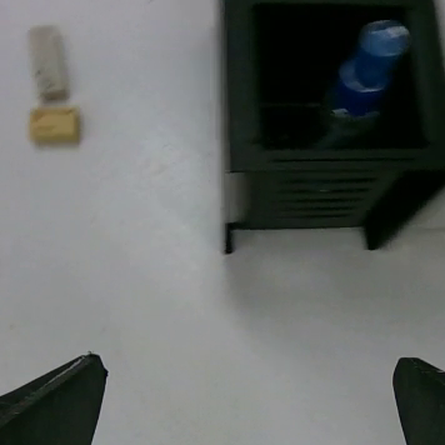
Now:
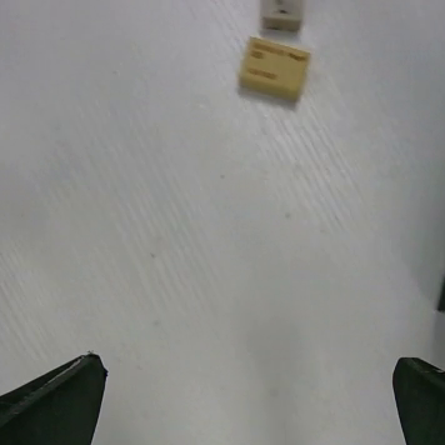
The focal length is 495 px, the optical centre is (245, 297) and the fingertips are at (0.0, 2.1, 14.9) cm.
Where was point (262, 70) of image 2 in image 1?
[43, 125]
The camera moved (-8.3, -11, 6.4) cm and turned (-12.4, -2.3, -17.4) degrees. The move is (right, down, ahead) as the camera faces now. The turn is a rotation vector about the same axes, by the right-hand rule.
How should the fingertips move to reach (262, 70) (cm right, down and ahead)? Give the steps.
In image 1: (43, 125)
Lens distortion: small
With the camera's turn undone = (43, 125) rotated by (12.4, 2.3, 17.4) degrees = (127, -60)
Shift in x = 127 - 262 = -135 px
Pixels from centre = 127 - 245 = -118 px
Depth = (focal length * move right - pixels from centre * move ahead) / shift = (495 * (-8.3) - (-118) * 6.4) / (-135) = (-4108.5 - (-755.2)) / (-135) = -3353.3 / (-135) = 24.8 cm
Right of the camera ≈ 0.9 cm
Down from the camera ≈ -11.6 cm
From the fingertips = (right, down, depth) - fingertips = (0.9, -11.6, 24.8) - (0.0, 2.1, 14.9) = (0.9, -13.7, 9.9) cm
Would the fingertips close on that exact spot? no
